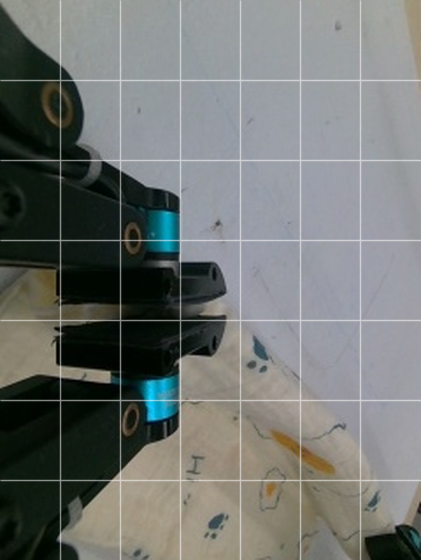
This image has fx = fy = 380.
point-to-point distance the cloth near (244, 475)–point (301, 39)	26.5 centimetres
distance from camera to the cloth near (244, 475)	24.4 centimetres
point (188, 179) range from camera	17.7 centimetres
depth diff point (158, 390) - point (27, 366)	-4.2 centimetres
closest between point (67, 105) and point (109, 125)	point (67, 105)
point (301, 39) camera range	21.2 centimetres
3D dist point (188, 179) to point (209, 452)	15.1 centimetres
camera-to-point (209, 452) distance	21.9 centimetres
